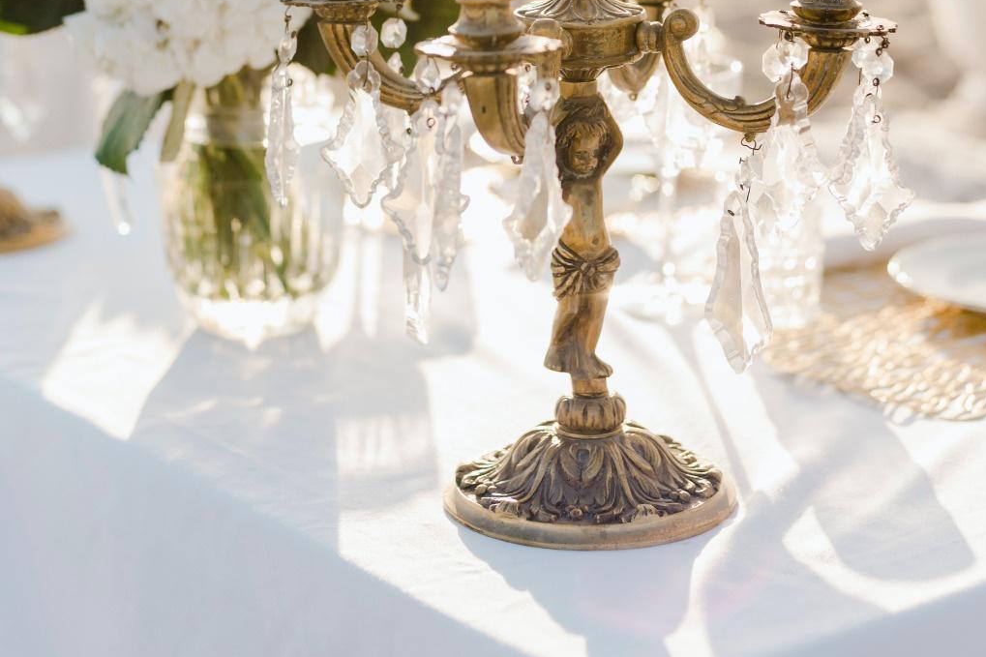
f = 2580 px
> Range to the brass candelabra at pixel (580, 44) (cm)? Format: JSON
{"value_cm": 124}
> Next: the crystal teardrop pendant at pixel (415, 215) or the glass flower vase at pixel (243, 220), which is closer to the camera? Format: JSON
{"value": "crystal teardrop pendant"}
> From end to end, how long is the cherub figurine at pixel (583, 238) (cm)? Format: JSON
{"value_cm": 14}
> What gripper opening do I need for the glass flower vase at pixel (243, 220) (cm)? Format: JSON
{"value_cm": 11}
